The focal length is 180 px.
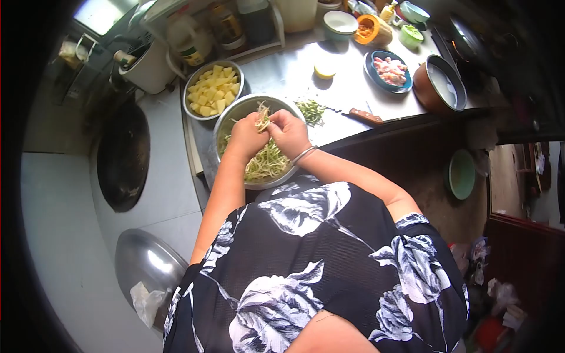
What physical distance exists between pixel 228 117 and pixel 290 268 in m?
0.42

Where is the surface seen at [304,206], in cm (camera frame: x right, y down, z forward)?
(1.2, 3.5, 25.7)

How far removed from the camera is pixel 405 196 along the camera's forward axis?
291 millimetres

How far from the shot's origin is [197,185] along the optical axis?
524 millimetres

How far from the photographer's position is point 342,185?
276 millimetres

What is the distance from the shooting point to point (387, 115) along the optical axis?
52.4cm

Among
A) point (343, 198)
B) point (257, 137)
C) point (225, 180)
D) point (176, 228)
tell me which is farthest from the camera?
point (176, 228)

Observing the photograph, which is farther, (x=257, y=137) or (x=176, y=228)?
(x=176, y=228)

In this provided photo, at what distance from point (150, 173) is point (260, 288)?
58.7 cm

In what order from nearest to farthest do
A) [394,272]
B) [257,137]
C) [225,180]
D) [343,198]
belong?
[394,272], [343,198], [225,180], [257,137]

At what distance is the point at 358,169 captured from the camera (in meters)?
0.34

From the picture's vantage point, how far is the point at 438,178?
4.073ft

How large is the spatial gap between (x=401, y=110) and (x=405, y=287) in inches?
23.48

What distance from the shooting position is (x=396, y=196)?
0.953 ft

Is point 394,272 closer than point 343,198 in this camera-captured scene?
Yes

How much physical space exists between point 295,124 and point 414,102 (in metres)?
0.52

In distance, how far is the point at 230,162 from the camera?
0.31 metres

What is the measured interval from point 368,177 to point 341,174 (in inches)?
2.13

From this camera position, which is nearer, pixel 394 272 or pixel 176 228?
pixel 394 272

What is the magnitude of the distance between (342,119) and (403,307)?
0.53 m

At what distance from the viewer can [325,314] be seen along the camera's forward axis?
0.14 m

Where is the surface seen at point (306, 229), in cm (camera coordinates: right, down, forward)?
(1.3, 5.9, 22.2)

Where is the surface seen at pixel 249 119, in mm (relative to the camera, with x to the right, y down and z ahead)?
(-91, -122, 333)
